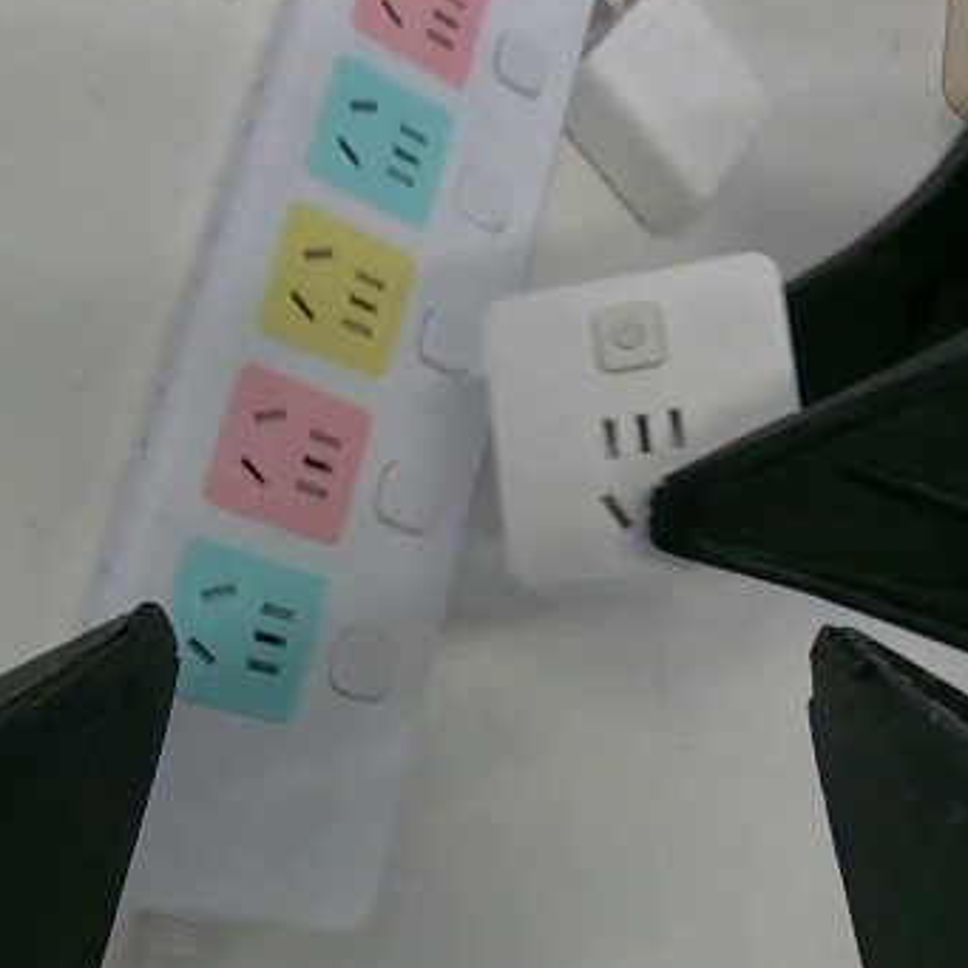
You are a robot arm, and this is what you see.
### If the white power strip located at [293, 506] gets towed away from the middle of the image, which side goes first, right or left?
left

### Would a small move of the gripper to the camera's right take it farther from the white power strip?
yes

